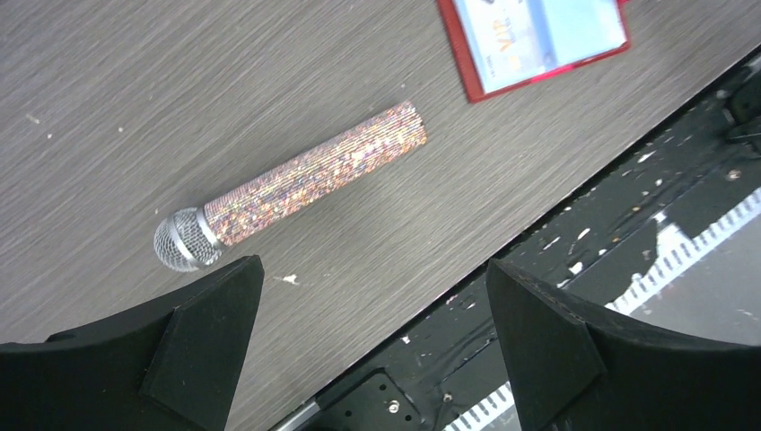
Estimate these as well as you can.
Suppose the glittery pink-brown microphone gets towed away from the pale credit card at (529,36). Which side of the glittery pink-brown microphone is at the back, right or left?
Answer:
Right.
As the camera sees it, on which side, left or right, is the pale credit card at (529,36) free to be touched without a sideways swipe also catching the glittery pink-brown microphone?
Answer:
Right.
